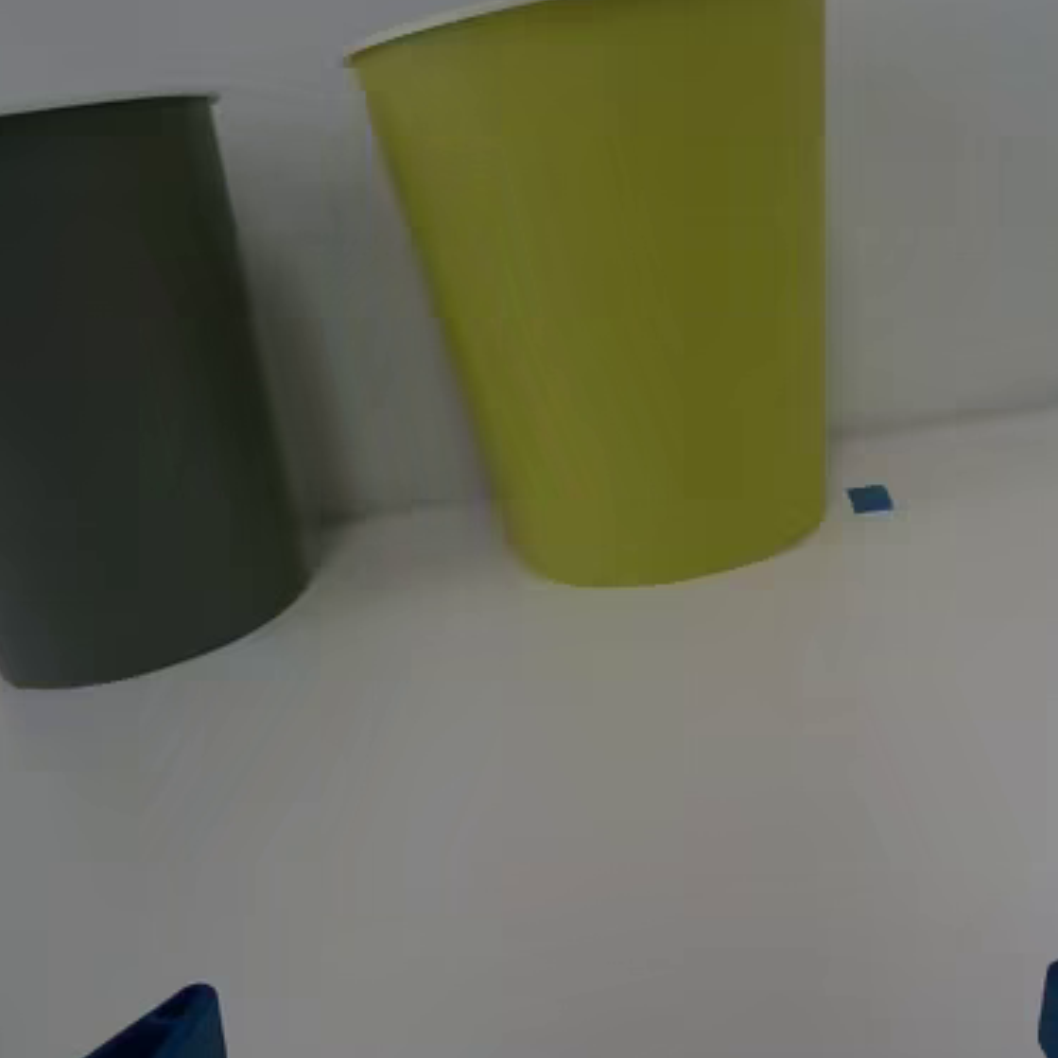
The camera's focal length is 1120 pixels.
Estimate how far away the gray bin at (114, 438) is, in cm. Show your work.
Actual size ≈ 22.8 cm
Edge pixels: (63, 109), (143, 671)
Apparent size = √((143 - 63)² + (671 - 109)²) = 568 px
Distance = focal length × actual size / apparent size = 1120 × 22.8 / 568 = 45.0 cm
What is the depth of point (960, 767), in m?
0.331
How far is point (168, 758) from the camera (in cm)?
42.4
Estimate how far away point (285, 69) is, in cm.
55.0
